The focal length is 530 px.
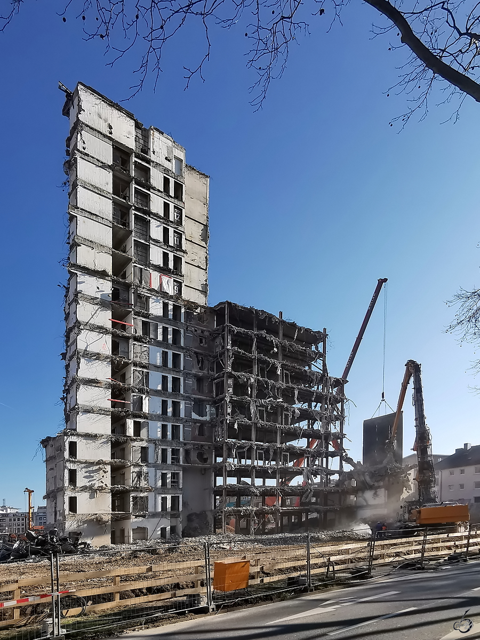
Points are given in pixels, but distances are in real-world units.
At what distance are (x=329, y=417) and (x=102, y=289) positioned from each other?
35669 millimetres

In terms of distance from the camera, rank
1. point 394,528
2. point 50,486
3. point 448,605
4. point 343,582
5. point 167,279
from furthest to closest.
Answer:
point 167,279 > point 50,486 > point 394,528 > point 343,582 > point 448,605

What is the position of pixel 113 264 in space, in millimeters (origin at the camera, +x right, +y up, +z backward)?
(-13640, 5969, -57219)

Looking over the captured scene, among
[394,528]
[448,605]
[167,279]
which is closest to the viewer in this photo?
[448,605]

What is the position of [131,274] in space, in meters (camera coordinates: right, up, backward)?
(-11.42, 4.74, -55.66)

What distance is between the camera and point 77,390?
47.4 meters

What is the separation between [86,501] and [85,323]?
51.4ft

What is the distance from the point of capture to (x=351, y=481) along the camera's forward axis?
6850 centimetres

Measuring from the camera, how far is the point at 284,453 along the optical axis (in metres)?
67.4

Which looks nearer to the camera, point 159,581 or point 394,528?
point 159,581

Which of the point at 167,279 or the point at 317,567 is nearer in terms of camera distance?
the point at 317,567

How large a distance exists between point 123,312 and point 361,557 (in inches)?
1467

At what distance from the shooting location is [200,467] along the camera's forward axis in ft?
185

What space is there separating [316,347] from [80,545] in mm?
43280

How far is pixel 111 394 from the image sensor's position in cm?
5131

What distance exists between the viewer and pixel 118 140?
5666 centimetres

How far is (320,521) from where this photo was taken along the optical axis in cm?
6581

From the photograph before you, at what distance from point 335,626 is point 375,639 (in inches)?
51.2

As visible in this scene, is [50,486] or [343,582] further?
[50,486]

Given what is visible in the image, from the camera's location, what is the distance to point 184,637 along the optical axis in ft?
33.9

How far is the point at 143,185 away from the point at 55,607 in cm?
5306

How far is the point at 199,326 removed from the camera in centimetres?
6147

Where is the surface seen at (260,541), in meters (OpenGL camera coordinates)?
(1.84, -19.82, -47.31)
